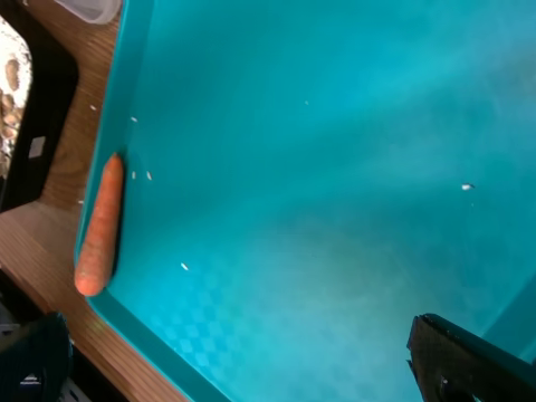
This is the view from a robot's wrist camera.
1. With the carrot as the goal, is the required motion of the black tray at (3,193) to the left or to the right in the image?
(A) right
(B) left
A
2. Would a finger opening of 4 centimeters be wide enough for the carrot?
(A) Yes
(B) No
A
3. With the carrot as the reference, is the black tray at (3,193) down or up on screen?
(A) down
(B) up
B
